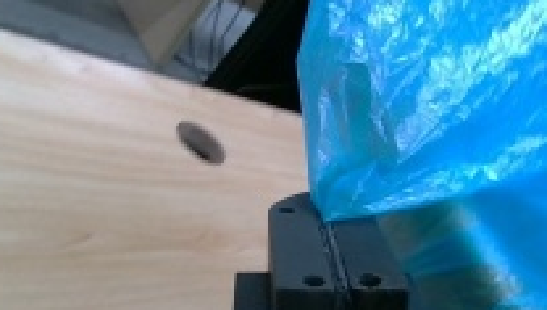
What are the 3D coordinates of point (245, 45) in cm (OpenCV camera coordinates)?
(-8.0, -30.8, 166.8)

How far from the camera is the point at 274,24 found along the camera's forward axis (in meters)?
1.605

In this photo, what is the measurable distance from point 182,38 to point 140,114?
171.2cm

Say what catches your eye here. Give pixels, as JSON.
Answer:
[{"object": "film", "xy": [500, 66]}]

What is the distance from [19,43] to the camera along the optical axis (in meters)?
0.420

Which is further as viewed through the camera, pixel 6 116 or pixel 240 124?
pixel 240 124

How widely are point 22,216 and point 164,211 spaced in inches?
4.10

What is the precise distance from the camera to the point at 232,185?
473 millimetres

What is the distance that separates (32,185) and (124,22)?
2004 mm

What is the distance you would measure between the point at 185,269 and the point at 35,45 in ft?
0.684

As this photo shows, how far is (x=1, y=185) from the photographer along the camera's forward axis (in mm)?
309

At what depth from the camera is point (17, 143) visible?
34.1 cm

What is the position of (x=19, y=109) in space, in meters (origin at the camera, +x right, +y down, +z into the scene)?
(-0.162, -0.029, 0.365)

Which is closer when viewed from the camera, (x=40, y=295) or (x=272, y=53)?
(x=40, y=295)

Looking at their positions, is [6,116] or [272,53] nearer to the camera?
[6,116]

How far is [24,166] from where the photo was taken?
0.331m

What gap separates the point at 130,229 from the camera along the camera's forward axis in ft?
1.151

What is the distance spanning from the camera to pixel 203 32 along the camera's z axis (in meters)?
2.309
